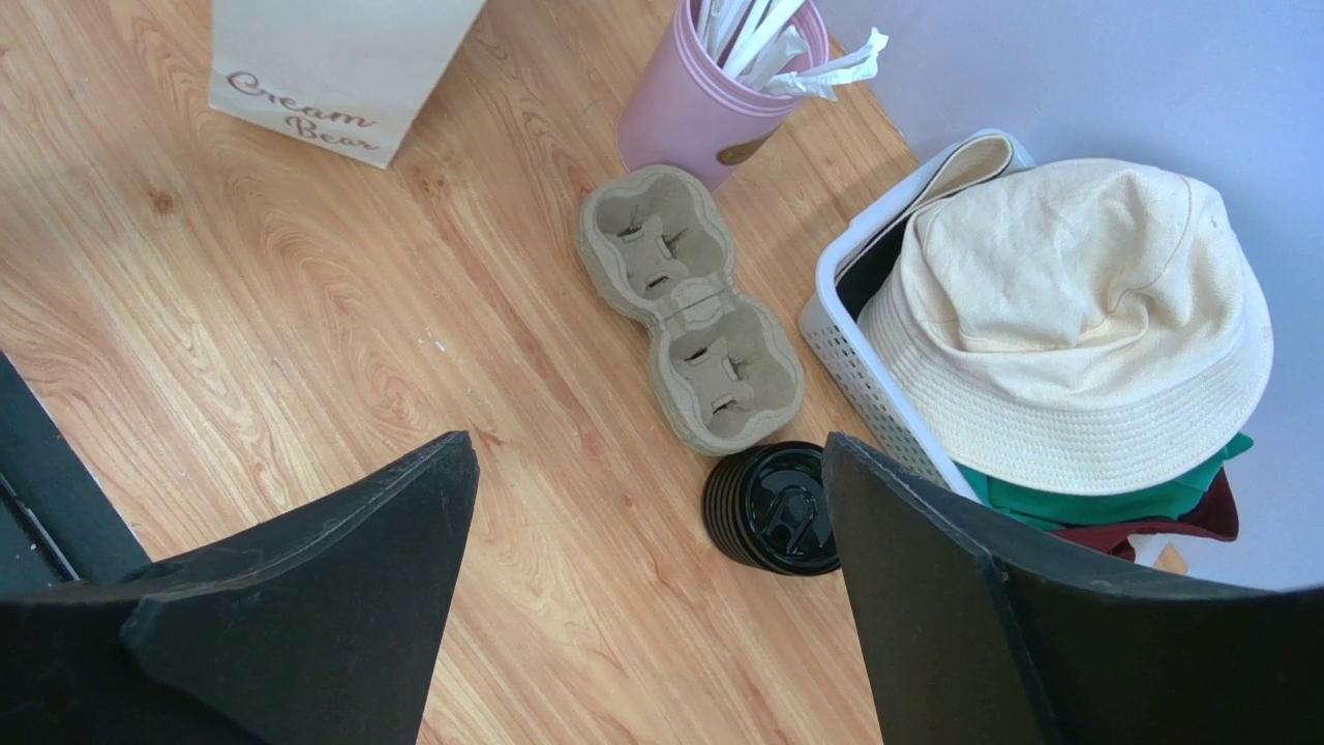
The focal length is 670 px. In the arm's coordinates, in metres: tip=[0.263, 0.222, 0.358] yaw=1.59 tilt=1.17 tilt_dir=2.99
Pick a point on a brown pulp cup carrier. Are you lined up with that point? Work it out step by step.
Brown pulp cup carrier: at (655, 236)
Spot straight below the gripper: (478, 512)
Gap right in the image: about 0.118 m
Gap up in the image: about 0.213 m
Image right, in the arm's axes = (cos(yaw), sin(yaw)) = (cos(1.59), sin(1.59)) = (-0.019, 1.000)
Image up, in the arm's axes = (-sin(yaw), cos(yaw)) = (-1.000, -0.019)
Move = gap right * image right + gap up * image up = 0.118 * (-0.019, 1.000) + 0.213 * (-1.000, -0.019) = (-0.215, 0.114) m
Target = tip + move = (0.263, 0.222) + (-0.215, 0.114) = (0.048, 0.336) m
Distance to move = sqrt((-0.215)^2 + 0.114^2) = 0.243 m
Lined up (within 0.02 m)? 0.243 >= 0.02, so no
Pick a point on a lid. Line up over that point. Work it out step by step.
Lid: at (783, 505)
Spot straight below the gripper: (478, 512)
Gap right in the image: about 0.192 m
Gap up in the image: about 0.003 m
Image right, in the arm's axes = (cos(yaw), sin(yaw)) = (cos(1.59), sin(1.59)) = (-0.019, 1.000)
Image up, in the arm's axes = (-sin(yaw), cos(yaw)) = (-1.000, -0.019)
Move = gap right * image right + gap up * image up = 0.192 * (-0.019, 1.000) + 0.003 * (-1.000, -0.019) = (-0.007, 0.192) m
Target = tip + move = (0.263, 0.222) + (-0.007, 0.192) = (0.256, 0.414) m
Distance to move = sqrt((-0.007)^2 + 0.192^2) = 0.192 m
Already lined up (within 0.02 m)? 0.192 >= 0.02, so no
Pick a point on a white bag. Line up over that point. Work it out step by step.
White bag: at (328, 65)
Spot straight below the gripper: (478, 512)
Gap right in the image: about -0.114 m
Gap up in the image: about 0.250 m
Image right, in the arm's axes = (cos(yaw), sin(yaw)) = (cos(1.59), sin(1.59)) = (-0.019, 1.000)
Image up, in the arm's axes = (-sin(yaw), cos(yaw)) = (-1.000, -0.019)
Move = gap right * image right + gap up * image up = -0.114 * (-0.019, 1.000) + 0.250 * (-1.000, -0.019) = (-0.248, -0.119) m
Target = tip + move = (0.263, 0.222) + (-0.248, -0.119) = (0.015, 0.103) m
Distance to move = sqrt((-0.248)^2 + (-0.119)^2) = 0.275 m
Already lined up (within 0.02 m)? 0.275 >= 0.02, so no
